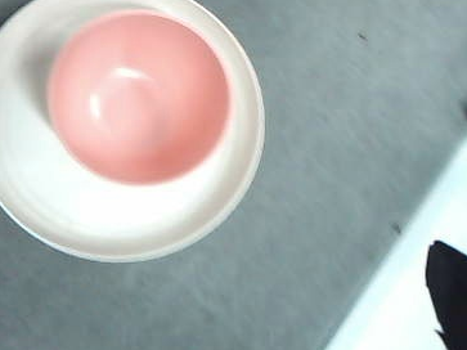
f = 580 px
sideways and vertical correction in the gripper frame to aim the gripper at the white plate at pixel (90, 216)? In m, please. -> To line the gripper up with the white plate at pixel (90, 216) in its own frame, it should move 0.087 metres left and 0.136 metres down.
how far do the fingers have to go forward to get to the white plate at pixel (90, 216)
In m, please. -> It's 0.255 metres.
